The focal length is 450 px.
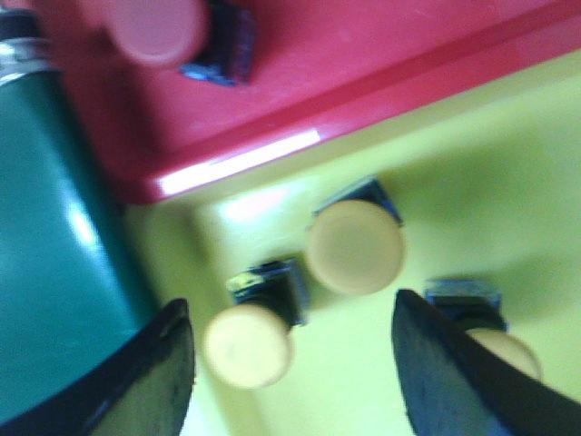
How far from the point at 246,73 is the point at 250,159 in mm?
50

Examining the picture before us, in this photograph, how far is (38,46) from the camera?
7.54 inches

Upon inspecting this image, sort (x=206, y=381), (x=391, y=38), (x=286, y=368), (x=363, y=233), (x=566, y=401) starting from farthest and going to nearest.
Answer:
(x=206, y=381) → (x=391, y=38) → (x=286, y=368) → (x=363, y=233) → (x=566, y=401)

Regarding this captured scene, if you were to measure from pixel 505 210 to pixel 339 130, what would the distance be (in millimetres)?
98

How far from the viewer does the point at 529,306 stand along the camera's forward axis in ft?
0.779

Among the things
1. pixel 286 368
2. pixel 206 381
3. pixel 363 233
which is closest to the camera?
pixel 363 233

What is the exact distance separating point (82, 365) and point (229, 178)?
4.40 inches

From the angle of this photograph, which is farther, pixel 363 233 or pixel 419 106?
pixel 419 106

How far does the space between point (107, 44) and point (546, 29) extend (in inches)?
8.43

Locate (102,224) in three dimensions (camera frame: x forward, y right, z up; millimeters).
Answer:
(199, -82, -8)

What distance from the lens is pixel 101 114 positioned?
9.12 inches

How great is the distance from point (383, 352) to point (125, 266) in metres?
0.150

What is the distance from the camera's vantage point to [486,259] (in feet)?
0.776

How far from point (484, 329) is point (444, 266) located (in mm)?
61

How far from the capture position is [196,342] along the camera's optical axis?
0.814 ft

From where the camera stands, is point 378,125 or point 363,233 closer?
point 363,233

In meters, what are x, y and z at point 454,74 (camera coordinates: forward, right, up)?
(0.194, 0.072, 0.057)

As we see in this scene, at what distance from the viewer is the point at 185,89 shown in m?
0.246

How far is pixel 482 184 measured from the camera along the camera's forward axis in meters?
0.230

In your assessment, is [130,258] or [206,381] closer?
[130,258]

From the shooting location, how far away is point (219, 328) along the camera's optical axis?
0.622ft

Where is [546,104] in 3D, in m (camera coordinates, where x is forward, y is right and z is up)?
(0.218, 0.125, 0.050)

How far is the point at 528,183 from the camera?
0.226 metres
